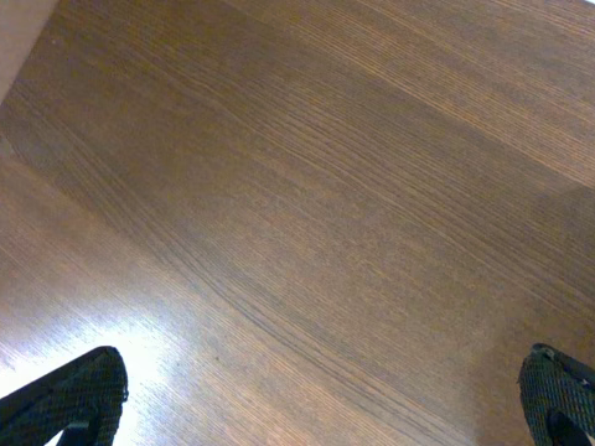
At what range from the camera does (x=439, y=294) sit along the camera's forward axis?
356 millimetres

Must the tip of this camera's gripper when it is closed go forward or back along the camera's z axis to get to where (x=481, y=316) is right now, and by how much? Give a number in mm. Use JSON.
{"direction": "forward", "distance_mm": 249}

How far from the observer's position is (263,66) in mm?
428

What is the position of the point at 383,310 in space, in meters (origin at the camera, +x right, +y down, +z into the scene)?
(0.080, 0.081, 0.368)

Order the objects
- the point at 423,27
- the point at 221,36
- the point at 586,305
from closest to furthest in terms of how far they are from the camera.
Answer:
the point at 586,305, the point at 423,27, the point at 221,36

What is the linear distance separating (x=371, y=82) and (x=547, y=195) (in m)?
0.194

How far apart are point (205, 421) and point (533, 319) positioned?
1.069 ft

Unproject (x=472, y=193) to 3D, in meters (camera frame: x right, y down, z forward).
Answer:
(0.160, -0.027, 0.356)

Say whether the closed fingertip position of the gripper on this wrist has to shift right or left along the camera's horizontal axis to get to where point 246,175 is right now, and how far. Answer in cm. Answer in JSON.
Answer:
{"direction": "left", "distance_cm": 5.8}

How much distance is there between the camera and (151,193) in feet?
1.476

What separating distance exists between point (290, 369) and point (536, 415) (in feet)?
1.055

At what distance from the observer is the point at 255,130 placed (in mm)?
423

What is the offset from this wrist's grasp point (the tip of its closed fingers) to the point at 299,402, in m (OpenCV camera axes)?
(-0.004, 0.136, 0.287)

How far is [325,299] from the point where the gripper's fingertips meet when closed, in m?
0.293

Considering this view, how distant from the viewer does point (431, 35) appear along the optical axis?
1.249ft

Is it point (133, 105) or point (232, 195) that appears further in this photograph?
point (133, 105)

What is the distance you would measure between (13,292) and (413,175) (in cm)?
47.0

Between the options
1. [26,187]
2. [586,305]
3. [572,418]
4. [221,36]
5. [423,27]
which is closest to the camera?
[572,418]

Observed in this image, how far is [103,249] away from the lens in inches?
18.09

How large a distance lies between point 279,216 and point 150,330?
183mm

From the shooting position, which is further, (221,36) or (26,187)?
(26,187)

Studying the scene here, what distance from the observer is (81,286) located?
18.22 inches

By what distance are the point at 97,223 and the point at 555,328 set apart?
1.553ft

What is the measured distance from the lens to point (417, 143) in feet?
1.230

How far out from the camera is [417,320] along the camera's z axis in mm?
359

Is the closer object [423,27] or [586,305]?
[586,305]

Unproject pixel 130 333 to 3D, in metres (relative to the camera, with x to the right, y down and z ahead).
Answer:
(-0.176, 0.118, 0.439)
